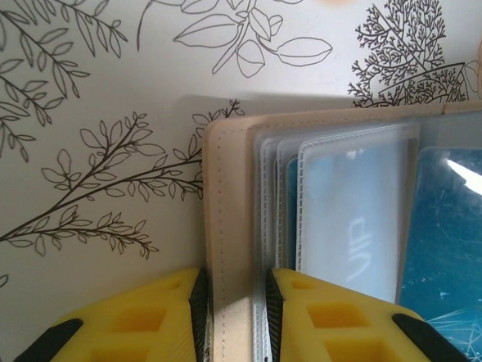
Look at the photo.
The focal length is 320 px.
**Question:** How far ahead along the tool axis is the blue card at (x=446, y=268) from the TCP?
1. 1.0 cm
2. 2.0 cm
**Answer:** 2. 2.0 cm

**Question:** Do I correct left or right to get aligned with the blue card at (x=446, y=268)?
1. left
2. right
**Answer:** 2. right

